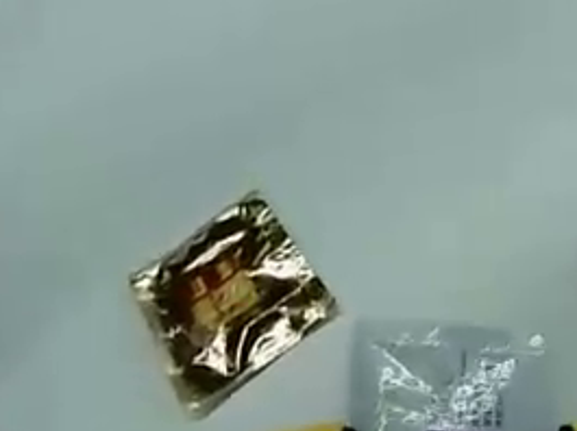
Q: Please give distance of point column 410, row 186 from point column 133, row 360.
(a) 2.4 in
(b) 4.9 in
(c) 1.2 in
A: (b) 4.9 in
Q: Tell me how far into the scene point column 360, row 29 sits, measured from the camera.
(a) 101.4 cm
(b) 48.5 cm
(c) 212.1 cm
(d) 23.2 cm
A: (d) 23.2 cm
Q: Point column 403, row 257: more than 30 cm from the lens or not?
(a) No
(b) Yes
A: (a) No
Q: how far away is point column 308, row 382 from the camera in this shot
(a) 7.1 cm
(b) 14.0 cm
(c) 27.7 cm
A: (b) 14.0 cm
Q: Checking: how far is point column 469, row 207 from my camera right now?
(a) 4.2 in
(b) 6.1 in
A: (b) 6.1 in
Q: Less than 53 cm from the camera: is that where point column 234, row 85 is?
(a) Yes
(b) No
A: (a) Yes
